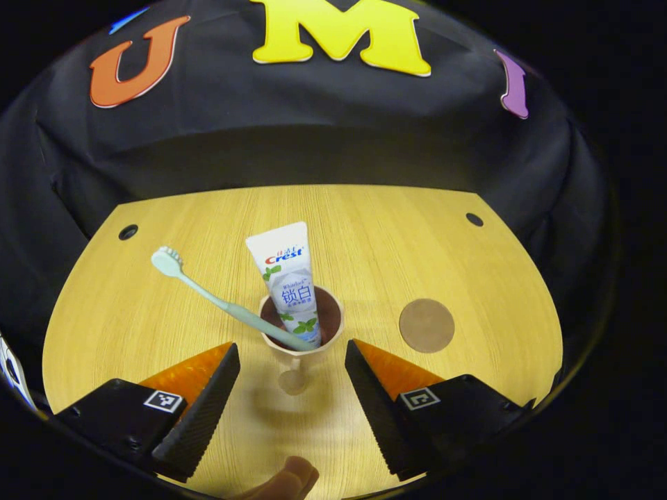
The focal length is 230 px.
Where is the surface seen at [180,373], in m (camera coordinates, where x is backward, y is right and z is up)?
(-0.078, -0.077, -0.075)

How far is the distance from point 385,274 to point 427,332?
0.12m

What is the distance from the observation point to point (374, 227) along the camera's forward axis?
1.358 ft

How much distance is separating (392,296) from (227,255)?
267 mm

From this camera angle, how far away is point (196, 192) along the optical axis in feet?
1.46

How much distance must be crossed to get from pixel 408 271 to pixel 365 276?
0.07 meters

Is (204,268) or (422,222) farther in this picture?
(422,222)

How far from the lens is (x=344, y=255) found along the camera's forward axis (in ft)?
1.16

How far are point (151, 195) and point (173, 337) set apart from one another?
41.7cm

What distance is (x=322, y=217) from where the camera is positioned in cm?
41.8

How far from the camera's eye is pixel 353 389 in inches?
8.15

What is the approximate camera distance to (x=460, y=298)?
1.033 ft

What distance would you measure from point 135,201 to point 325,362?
1.978 feet

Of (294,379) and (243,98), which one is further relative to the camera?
(243,98)

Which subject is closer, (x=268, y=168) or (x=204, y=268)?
(x=204, y=268)

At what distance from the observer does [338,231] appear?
1.292ft

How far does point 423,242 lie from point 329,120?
0.32 m

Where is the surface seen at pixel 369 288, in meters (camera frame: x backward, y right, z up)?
(-0.311, 0.052, -0.062)

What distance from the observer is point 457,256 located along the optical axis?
38.6 cm

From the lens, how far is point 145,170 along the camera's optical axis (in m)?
0.34

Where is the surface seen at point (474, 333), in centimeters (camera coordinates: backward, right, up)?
(-27.1, 22.7, -14.1)
